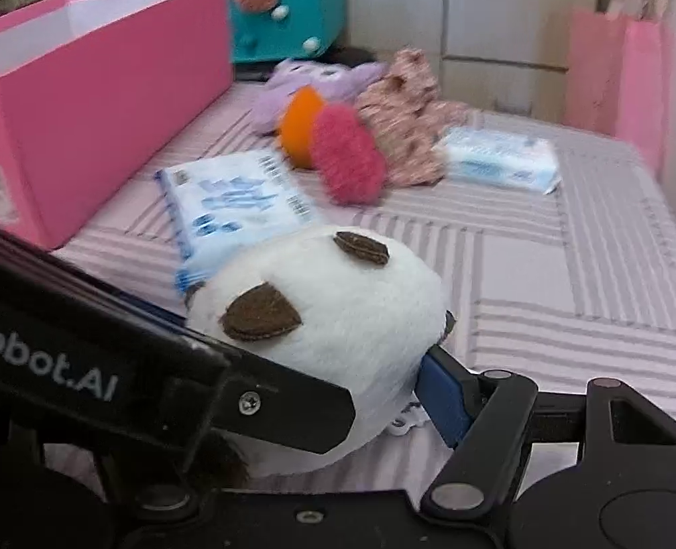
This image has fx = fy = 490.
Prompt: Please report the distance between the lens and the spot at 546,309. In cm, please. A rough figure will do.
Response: About 24 cm

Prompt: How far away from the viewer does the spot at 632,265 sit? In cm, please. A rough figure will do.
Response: About 26 cm

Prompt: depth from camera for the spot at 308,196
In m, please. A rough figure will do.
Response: About 0.31 m

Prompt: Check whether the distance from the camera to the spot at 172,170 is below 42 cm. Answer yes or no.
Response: Yes

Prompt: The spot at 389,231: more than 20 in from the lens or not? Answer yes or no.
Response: No

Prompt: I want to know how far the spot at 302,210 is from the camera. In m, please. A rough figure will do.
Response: About 0.27 m

